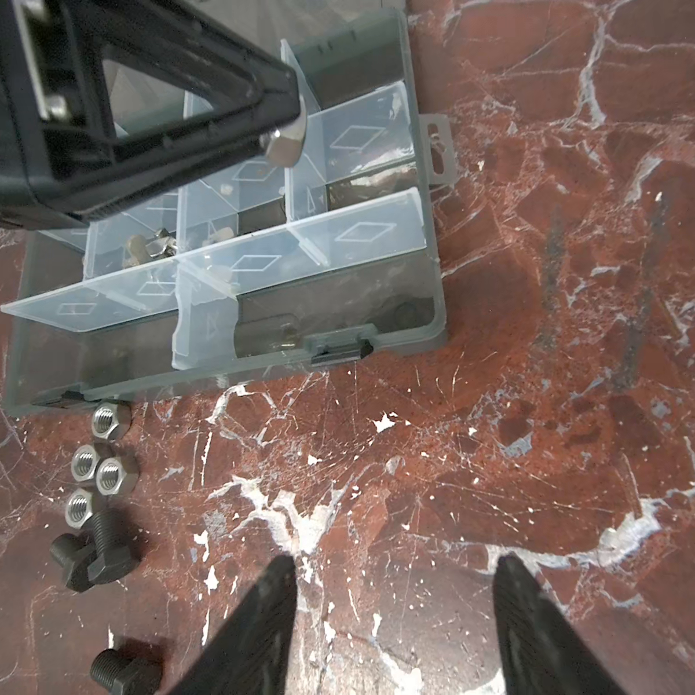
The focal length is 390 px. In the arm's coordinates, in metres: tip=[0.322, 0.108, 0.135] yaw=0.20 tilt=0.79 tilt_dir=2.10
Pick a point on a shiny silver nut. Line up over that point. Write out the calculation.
Shiny silver nut: pixel (89, 454)
Going straight down, the gripper lands at: (458, 513)
Error right in the picture ≈ -0.263 m
Error up in the picture ≈ 0.031 m
Picture right, in the arm's axes = (cos(yaw), sin(yaw)) = (cos(0.20), sin(0.20)) = (0.980, 0.199)
Picture up, in the arm's axes = (-sin(yaw), cos(yaw)) = (-0.199, 0.980)
Move = error right * picture right + error up * picture up = -0.263 * (0.980, 0.199) + 0.031 * (-0.199, 0.980) = (-0.264, -0.022) m
Goal = tip + move = (0.322, 0.108) + (-0.264, -0.022) = (0.058, 0.086) m
Length of the move = sqrt((-0.264)^2 + (-0.022)^2) = 0.265 m
Lined up to begin with (within 0.02 m)? 0.265 >= 0.02, so no
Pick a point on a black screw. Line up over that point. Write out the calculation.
Black screw: pixel (74, 553)
Going straight down, the gripper lands at: (458, 513)
Error right in the picture ≈ -0.246 m
Error up in the picture ≈ -0.028 m
Picture right, in the arm's axes = (cos(yaw), sin(yaw)) = (cos(0.20), sin(0.20)) = (0.980, 0.199)
Picture up, in the arm's axes = (-sin(yaw), cos(yaw)) = (-0.199, 0.980)
Move = error right * picture right + error up * picture up = -0.246 * (0.980, 0.199) + (-0.028) * (-0.199, 0.980) = (-0.236, -0.076) m
Goal = tip + move = (0.322, 0.108) + (-0.236, -0.076) = (0.086, 0.032) m
Length of the move = sqrt((-0.236)^2 + (-0.076)^2) = 0.248 m
Lined up to begin with (within 0.02 m)? 0.248 >= 0.02, so no
